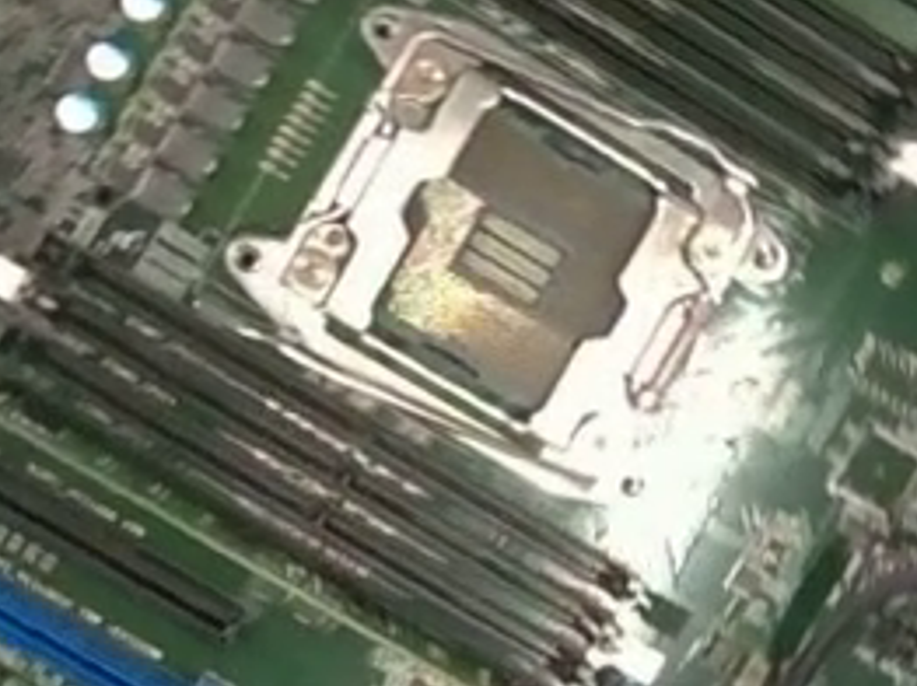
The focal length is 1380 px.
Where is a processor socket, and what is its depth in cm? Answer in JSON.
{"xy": [512, 257], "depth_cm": 29.3}
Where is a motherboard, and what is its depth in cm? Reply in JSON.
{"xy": [365, 271], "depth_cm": 28.7}
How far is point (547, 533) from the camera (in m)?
0.29
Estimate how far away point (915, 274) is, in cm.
29.8
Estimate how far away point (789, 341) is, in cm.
29.7
